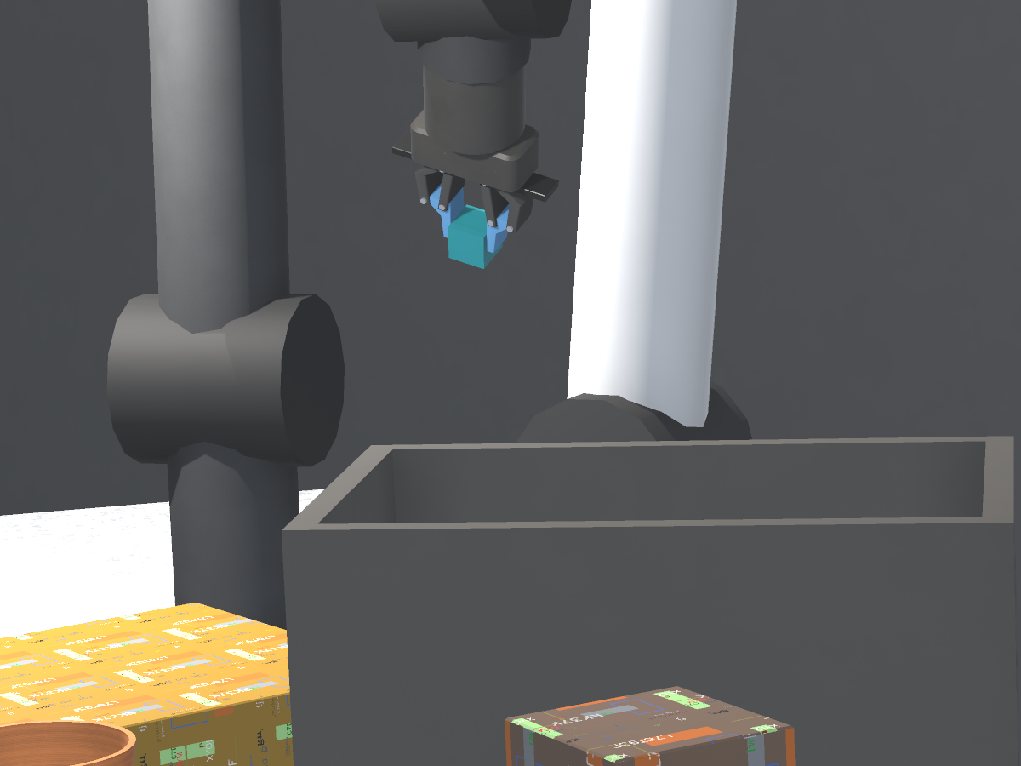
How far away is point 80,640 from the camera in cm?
180.8

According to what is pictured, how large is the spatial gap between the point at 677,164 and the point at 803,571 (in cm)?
54.7

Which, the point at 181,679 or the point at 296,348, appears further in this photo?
the point at 296,348

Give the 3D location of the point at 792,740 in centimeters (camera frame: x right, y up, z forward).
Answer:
(9.7, -12.3, 116.6)

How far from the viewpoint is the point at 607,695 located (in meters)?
1.392

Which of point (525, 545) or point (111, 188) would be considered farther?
point (111, 188)

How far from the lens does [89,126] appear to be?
17.512ft

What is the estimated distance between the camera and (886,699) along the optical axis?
4.512 ft

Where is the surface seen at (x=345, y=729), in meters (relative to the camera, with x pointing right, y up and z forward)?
(-0.069, -0.145, 1.411)

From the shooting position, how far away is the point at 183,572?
78.17 inches

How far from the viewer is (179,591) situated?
78.43 inches

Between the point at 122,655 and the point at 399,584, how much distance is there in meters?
0.407

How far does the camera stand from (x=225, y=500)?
1.964 meters

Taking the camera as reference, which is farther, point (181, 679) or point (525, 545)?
point (181, 679)

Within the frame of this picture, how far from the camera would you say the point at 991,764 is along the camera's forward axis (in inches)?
54.07

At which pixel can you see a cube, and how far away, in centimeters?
(470, 237), 238.9 centimeters

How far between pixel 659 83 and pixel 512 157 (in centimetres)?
45.4

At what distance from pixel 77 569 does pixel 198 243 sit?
0.544 meters
